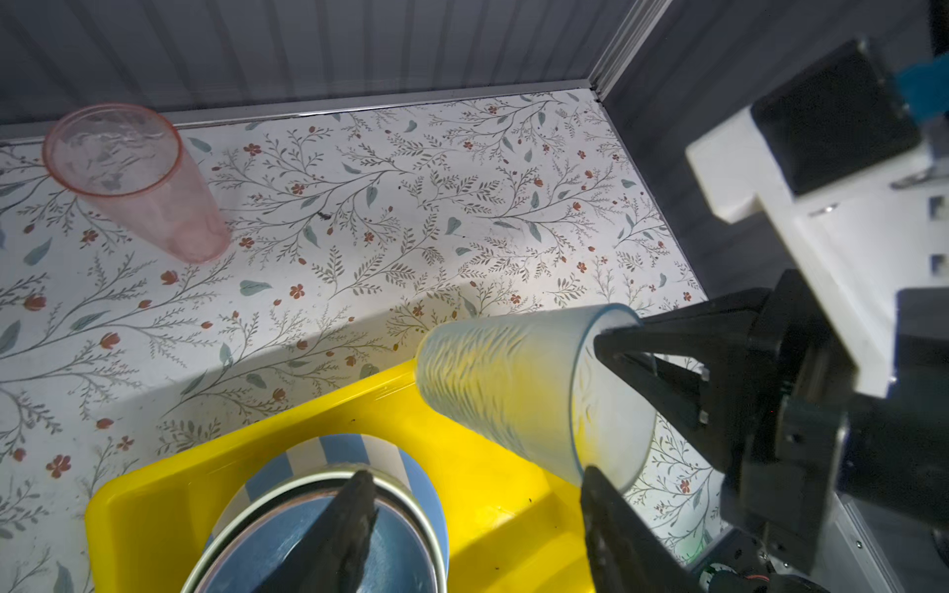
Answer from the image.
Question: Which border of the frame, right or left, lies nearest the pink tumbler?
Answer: left

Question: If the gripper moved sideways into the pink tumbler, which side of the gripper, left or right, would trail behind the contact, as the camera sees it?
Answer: right

